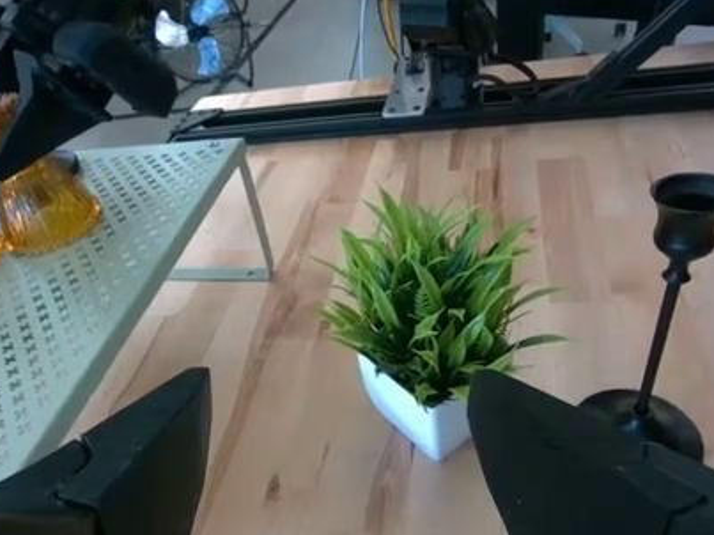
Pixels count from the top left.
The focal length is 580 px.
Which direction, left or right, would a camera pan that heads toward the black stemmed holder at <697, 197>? Right.
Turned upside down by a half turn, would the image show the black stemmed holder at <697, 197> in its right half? No.
